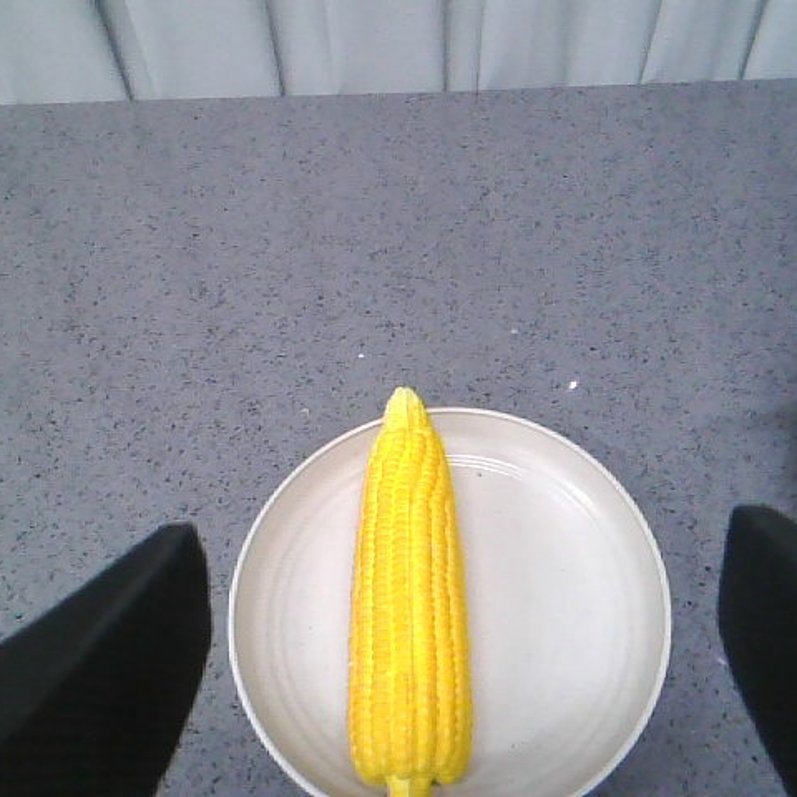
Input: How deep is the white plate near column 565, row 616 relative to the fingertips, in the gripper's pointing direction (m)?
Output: 0.212 m
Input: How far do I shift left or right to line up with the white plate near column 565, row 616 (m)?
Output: Right by 0.052 m
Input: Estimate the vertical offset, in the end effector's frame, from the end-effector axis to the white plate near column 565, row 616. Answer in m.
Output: Down by 0.177 m
